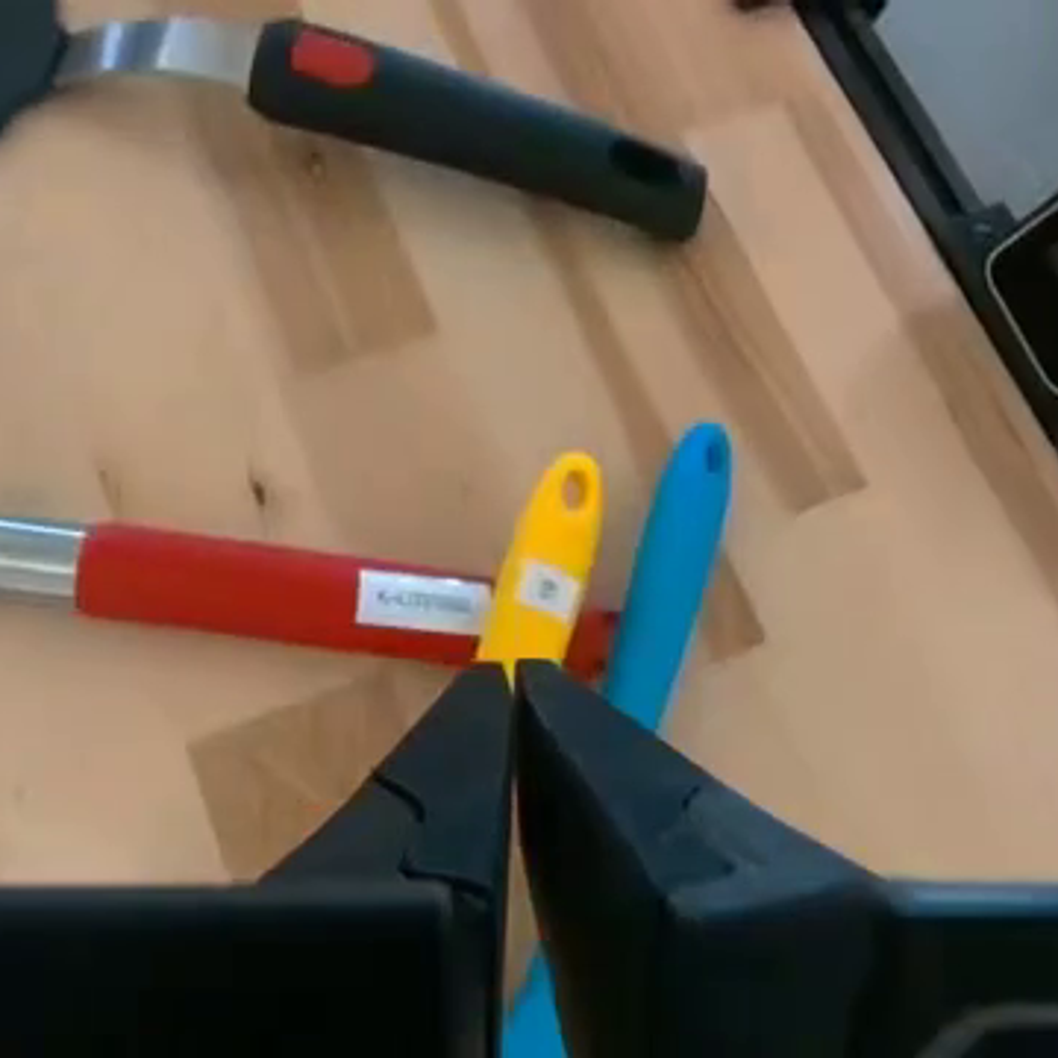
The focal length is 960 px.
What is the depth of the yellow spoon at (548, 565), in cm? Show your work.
True size: about 1.8 cm
Opposite edges: (508, 553), (589, 577)
Size in the image = sqrt((589 - 508)^2 + (577 - 553)^2) = 84 px
Depth = focal length * true size / size in the image = 960 * 1.8 / 84 = 20.6 cm
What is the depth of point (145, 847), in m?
0.200
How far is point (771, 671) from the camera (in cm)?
22.4
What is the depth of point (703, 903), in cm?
5.6
